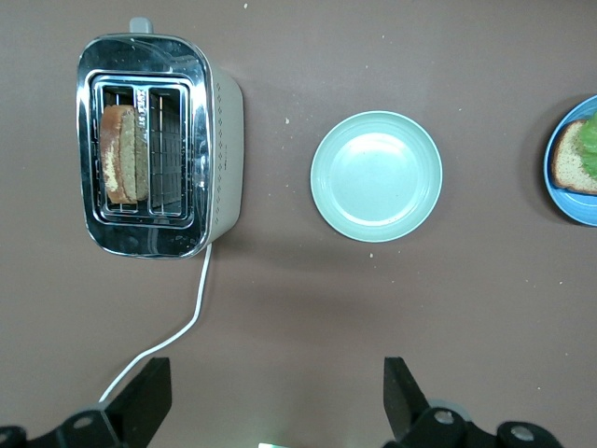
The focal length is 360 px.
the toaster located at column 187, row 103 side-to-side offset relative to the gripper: 0.11 metres left
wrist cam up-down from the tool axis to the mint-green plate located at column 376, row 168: 0.12 metres up
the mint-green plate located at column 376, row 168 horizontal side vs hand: right
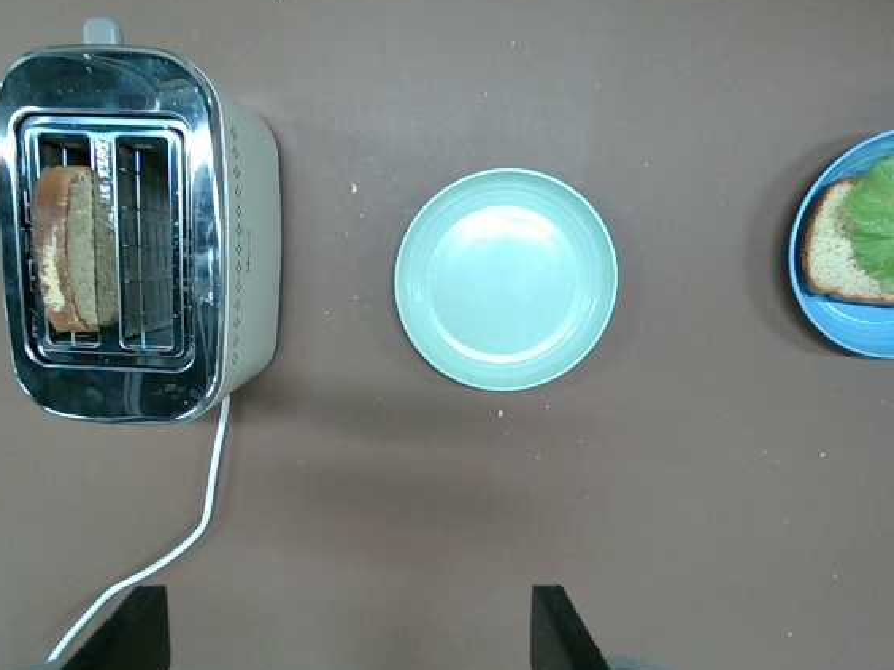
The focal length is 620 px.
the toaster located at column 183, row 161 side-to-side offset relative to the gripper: 0.12 metres left
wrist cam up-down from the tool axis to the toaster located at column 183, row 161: 0.17 metres up
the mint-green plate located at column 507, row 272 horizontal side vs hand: right
